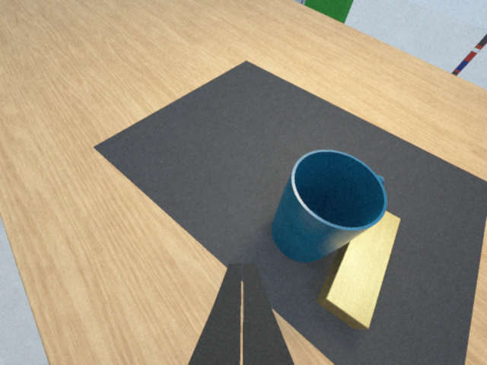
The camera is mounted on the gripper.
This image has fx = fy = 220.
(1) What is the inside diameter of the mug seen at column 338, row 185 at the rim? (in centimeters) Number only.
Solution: 9
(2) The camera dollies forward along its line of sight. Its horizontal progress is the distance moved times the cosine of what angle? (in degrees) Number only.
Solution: 56
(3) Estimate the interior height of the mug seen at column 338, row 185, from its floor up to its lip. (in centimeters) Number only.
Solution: 12
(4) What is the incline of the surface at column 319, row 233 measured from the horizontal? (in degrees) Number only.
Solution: 90
